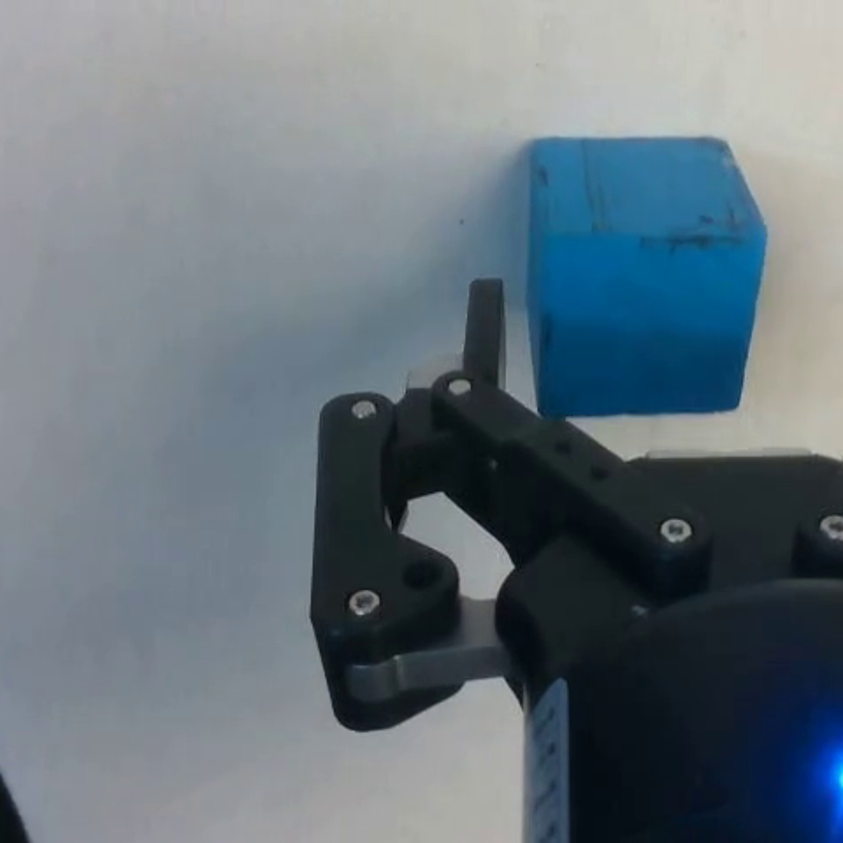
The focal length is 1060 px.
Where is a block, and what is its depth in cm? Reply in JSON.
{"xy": [643, 273], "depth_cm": 23.6}
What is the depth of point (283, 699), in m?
0.398
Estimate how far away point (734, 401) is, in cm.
25.7
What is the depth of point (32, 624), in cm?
36.9
